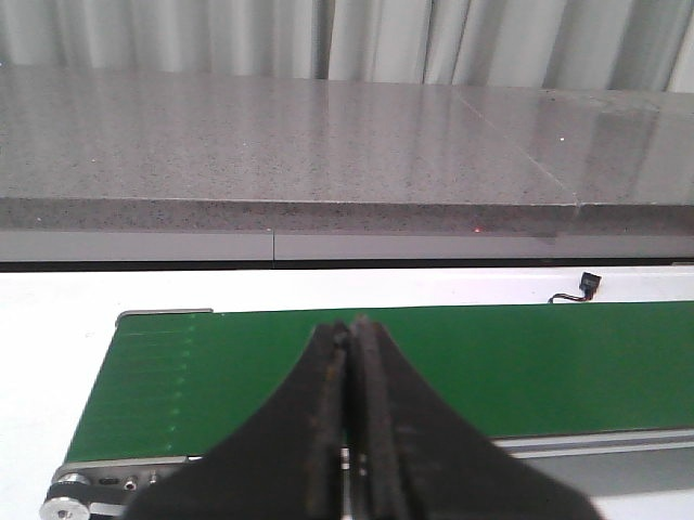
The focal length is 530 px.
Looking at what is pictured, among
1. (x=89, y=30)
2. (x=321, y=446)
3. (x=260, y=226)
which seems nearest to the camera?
(x=321, y=446)

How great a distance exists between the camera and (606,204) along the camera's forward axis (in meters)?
0.659

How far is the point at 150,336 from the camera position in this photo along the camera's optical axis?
0.436m

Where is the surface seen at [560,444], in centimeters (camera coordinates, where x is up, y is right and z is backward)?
(-14.5, 14.8, -37.3)

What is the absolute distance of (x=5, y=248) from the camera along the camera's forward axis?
615 millimetres

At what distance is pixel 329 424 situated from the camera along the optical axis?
0.077m

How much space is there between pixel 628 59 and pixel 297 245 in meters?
1.050

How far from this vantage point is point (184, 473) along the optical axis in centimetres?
6.1

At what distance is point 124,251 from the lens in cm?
63.4

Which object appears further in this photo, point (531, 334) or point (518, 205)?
point (518, 205)

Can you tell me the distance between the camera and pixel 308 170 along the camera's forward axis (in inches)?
27.53

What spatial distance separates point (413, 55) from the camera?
1.187 metres

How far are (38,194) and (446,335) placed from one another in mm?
459

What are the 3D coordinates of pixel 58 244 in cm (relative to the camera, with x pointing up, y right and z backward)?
(-0.9, -33.4, -61.9)

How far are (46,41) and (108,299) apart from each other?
785 millimetres

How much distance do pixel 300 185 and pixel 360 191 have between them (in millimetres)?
74

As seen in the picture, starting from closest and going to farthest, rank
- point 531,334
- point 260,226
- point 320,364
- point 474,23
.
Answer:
point 320,364, point 531,334, point 260,226, point 474,23

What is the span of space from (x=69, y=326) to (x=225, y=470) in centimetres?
55.3

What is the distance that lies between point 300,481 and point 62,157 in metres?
0.729

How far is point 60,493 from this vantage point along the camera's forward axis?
30.7 centimetres

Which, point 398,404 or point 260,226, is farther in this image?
point 260,226

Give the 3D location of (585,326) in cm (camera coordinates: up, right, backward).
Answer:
(-8.1, 21.3, -48.0)
